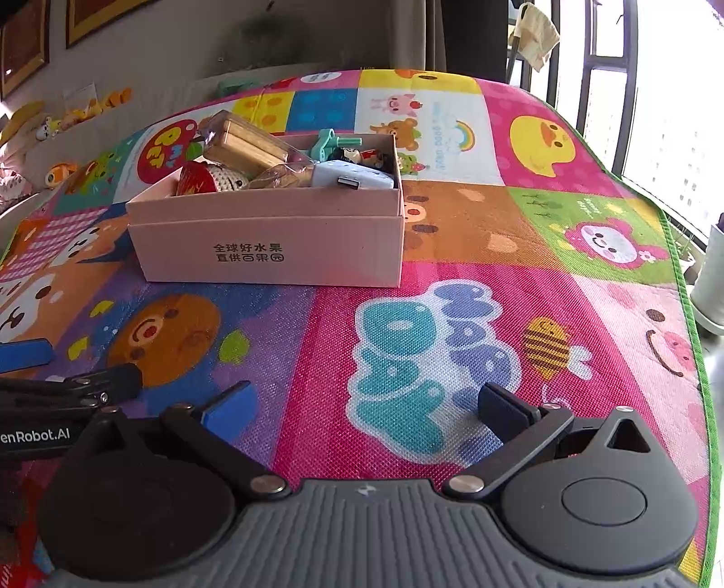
Give a pixel on the pink cardboard box, and its distance along the optical axis in inches. Not visible? Then just say 'none'.
Answer: x=272, y=235, 8.0 in
Is the gap between the camera and the surface at x=290, y=71 smaller than 20 in? Write 1 for yes and 0 for no.
Answer: 0
